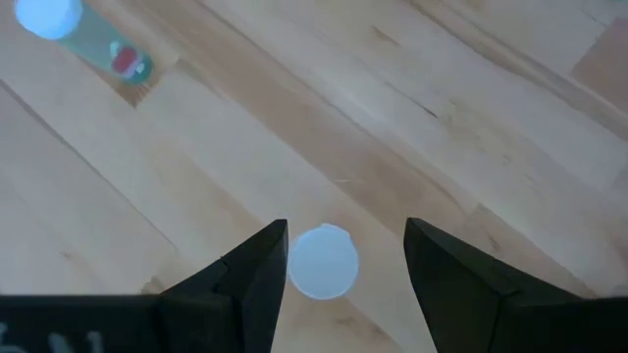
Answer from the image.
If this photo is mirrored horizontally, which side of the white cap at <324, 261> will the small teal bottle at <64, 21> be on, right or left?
Right
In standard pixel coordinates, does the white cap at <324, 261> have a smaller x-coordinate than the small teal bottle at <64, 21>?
No
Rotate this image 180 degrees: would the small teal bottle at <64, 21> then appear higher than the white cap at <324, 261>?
No
